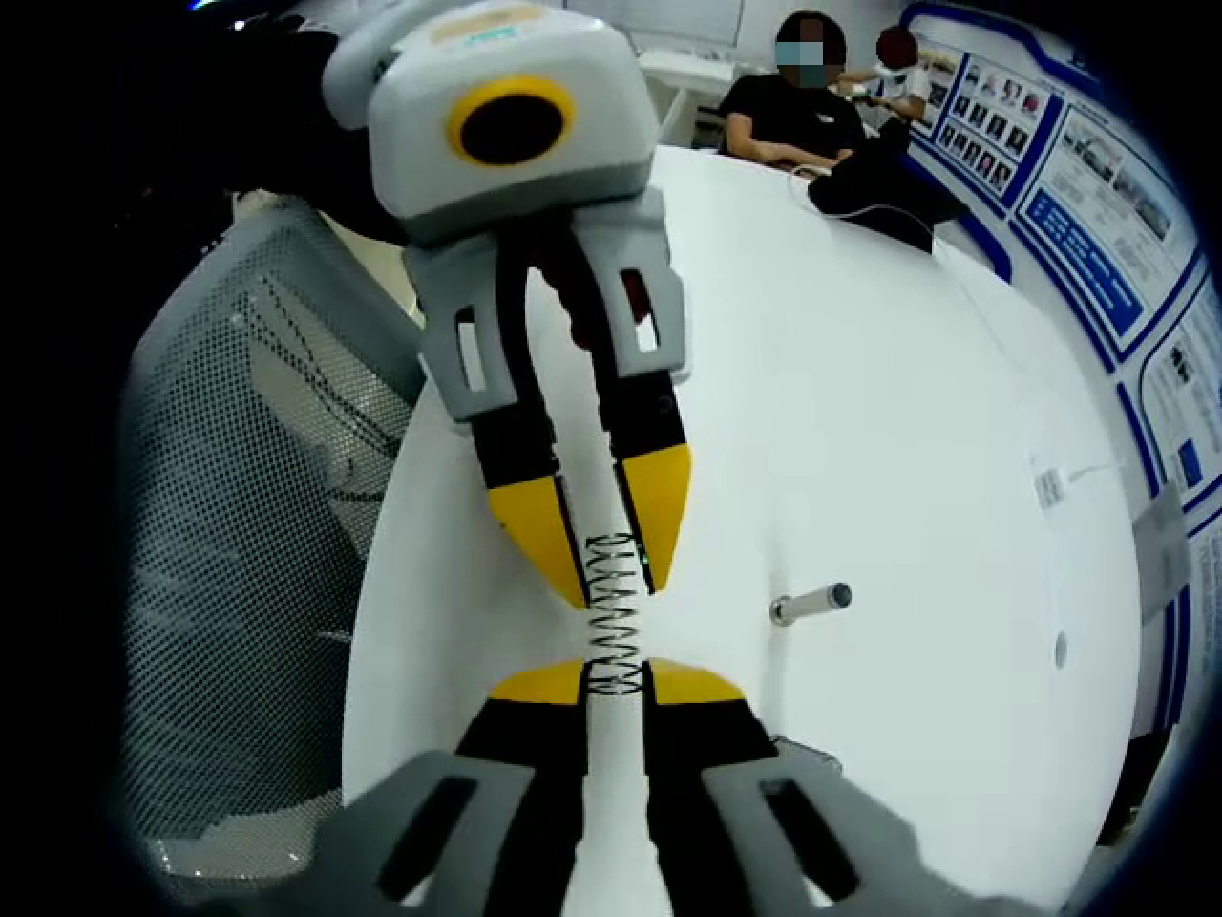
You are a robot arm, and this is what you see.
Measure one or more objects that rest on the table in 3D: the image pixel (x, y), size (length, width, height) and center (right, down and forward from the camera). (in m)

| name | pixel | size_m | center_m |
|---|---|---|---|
| silver metal cylinder | [787, 610] | [0.012, 0.012, 0.058] | [0.091, 0.069, 0.164] |

